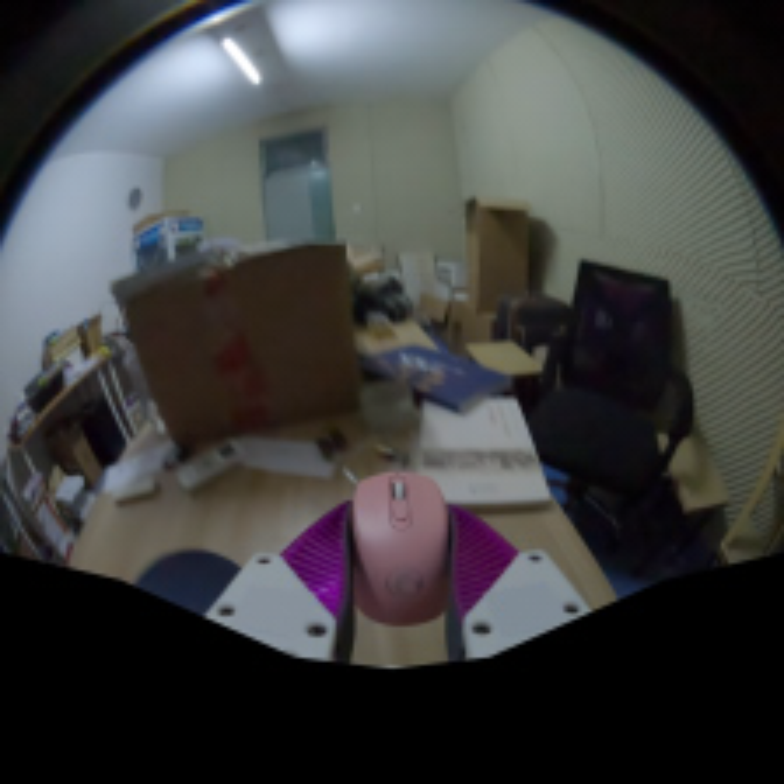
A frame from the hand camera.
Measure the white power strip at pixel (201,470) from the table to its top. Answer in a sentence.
The white power strip at pixel (201,470) rises 18 millimeters from the table.
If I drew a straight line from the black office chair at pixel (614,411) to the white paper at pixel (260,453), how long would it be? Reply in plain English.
Straight-line distance, the black office chair at pixel (614,411) to the white paper at pixel (260,453): 1139 millimeters.
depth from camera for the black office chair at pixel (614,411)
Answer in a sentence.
The black office chair at pixel (614,411) sits 919 millimeters from the camera.
